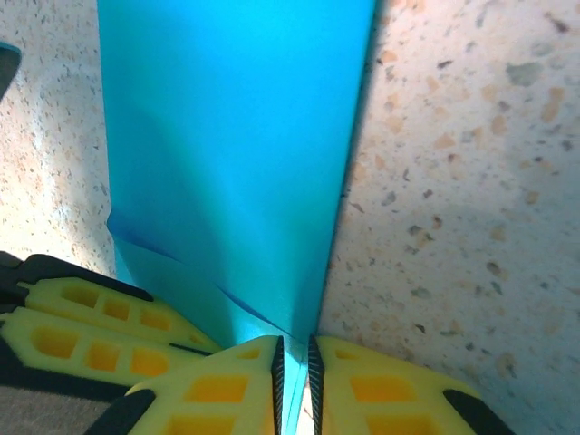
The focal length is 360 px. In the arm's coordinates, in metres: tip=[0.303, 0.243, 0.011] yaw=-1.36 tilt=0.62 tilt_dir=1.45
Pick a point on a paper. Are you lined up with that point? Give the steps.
Paper: at (236, 135)
Spot straight below the gripper: (300, 349)
Offset right in the image ≈ -0.018 m
Offset up in the image ≈ 0.055 m
Image right, in the arm's axes = (cos(yaw), sin(yaw)) = (cos(-1.36), sin(-1.36)) = (0.209, -0.978)
Image up, in the arm's axes = (-sin(yaw), cos(yaw)) = (0.978, 0.209)
Move = offset right · image right + offset up · image up = -0.018 · (0.209, -0.978) + 0.055 · (0.978, 0.209) = (0.050, 0.029) m
New position = tip + move = (0.303, 0.243) + (0.050, 0.029) = (0.353, 0.272) m
Length of the move = √(0.050² + 0.029²) = 0.058 m
Lined up (within 0.02 m)? 0.058 ≥ 0.02, so no
